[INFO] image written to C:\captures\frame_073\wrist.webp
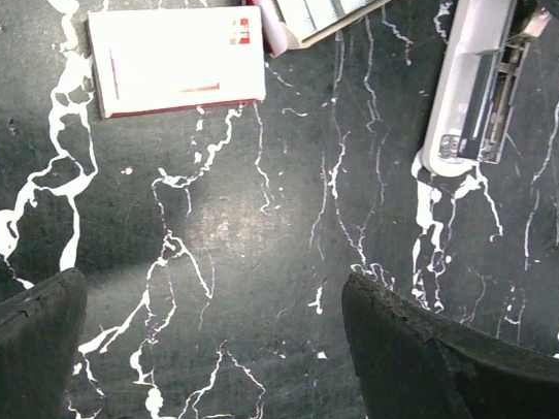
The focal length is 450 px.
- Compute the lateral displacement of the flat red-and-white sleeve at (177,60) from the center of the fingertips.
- left 0.6 in
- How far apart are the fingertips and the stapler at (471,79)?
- 6.8 in
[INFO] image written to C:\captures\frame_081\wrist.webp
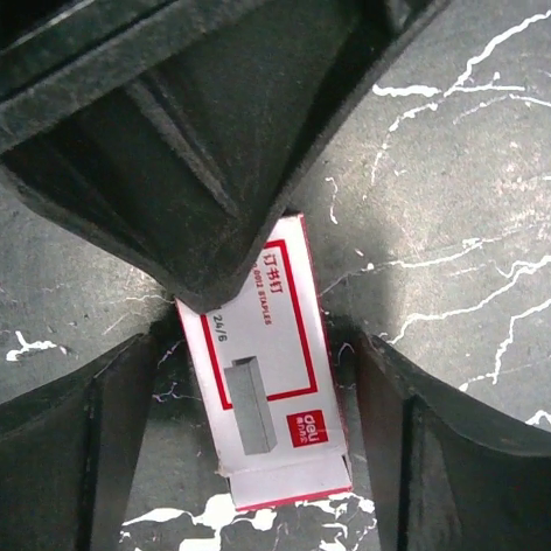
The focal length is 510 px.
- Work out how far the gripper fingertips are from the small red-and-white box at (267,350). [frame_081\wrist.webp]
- 0.4 in
